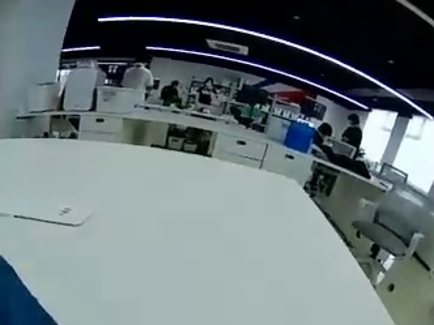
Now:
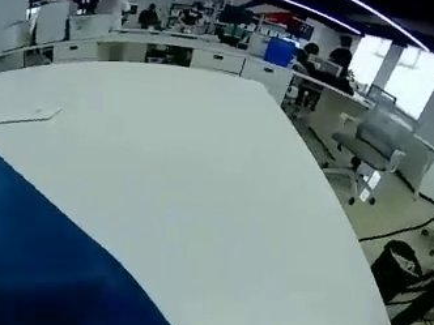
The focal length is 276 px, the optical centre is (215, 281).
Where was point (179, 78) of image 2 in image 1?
[218, 178]
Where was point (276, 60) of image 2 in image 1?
[296, 145]
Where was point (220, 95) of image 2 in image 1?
[265, 204]
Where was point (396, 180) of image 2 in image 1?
[413, 262]
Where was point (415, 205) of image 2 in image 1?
[431, 284]
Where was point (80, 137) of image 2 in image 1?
[120, 267]
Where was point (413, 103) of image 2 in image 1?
[423, 177]
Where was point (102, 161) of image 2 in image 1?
[155, 315]
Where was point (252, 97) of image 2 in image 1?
[296, 204]
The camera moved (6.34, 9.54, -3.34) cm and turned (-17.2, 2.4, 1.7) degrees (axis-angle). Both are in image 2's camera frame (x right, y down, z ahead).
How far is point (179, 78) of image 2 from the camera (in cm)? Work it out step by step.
In image 1: (218, 178)
Lens distortion: too large to triangulate
Estimated depth ≈ 55.5 cm
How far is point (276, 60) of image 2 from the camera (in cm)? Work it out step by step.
In image 1: (296, 145)
Lens distortion: too large to triangulate
Estimated depth ≈ 171.7 cm
